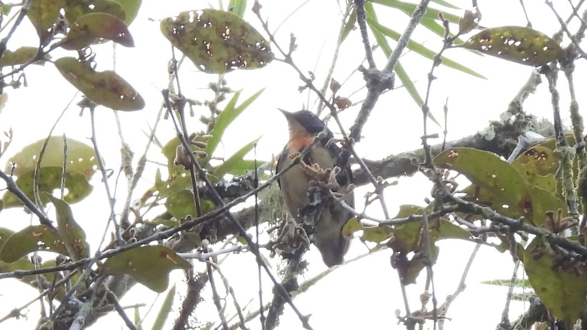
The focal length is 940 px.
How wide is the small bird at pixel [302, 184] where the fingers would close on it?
2.2 inches
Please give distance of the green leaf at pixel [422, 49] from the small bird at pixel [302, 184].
5.8 inches
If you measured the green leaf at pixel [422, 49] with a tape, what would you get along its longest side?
3.4 inches
